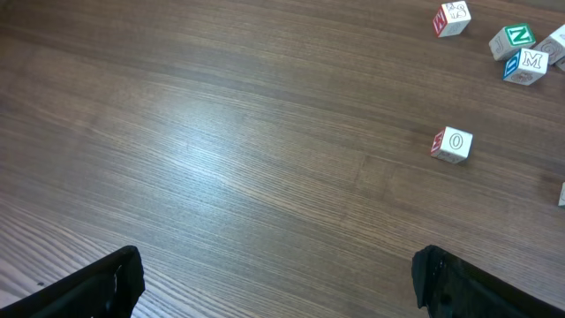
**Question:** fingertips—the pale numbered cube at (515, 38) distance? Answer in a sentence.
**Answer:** The straight-line distance between the gripper tips and the pale numbered cube at (515, 38) is 44.4 centimeters.

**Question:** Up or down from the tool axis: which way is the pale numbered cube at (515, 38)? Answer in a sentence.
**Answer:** To aim directly at the pale numbered cube at (515, 38), the end effector must shift, in its own frame, up.

